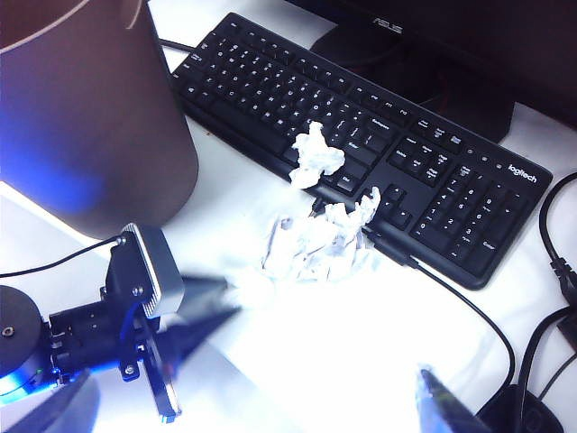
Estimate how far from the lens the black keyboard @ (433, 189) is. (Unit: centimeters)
42.7cm.

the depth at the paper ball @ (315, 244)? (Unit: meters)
0.427m.

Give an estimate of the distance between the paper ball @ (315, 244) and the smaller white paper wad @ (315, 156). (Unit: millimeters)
92mm.

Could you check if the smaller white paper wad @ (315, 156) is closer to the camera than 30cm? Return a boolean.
False

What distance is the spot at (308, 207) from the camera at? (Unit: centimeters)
45.9cm.

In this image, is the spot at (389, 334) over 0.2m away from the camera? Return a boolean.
True

